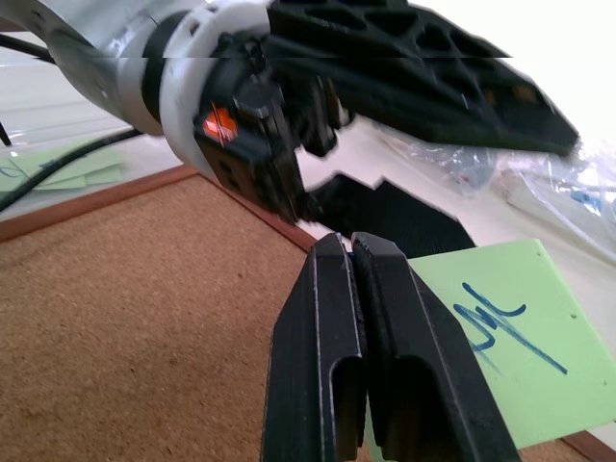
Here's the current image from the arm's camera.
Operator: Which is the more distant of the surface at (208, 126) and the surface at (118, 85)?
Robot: The surface at (118, 85), I'd say.
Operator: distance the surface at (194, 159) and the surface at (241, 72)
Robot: Close to 35 millimeters.
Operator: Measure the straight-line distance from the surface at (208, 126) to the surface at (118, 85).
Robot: Close to 49 millimeters.
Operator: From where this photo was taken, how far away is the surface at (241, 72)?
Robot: It's roughly 117 millimeters from the lens.
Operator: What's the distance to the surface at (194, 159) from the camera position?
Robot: The depth is 134 millimeters.
